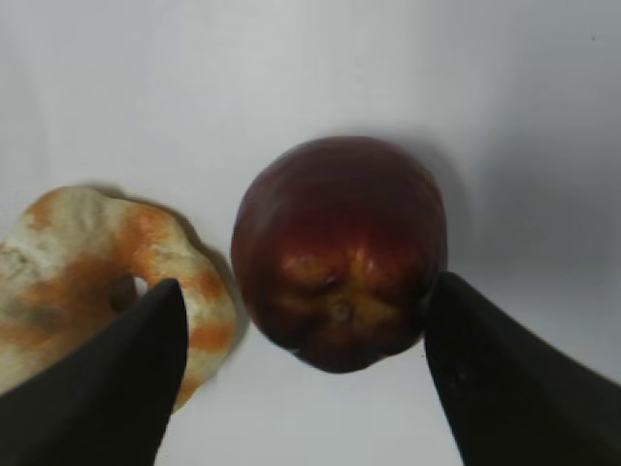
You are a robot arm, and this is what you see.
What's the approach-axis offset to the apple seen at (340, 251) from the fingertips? 0.2 in
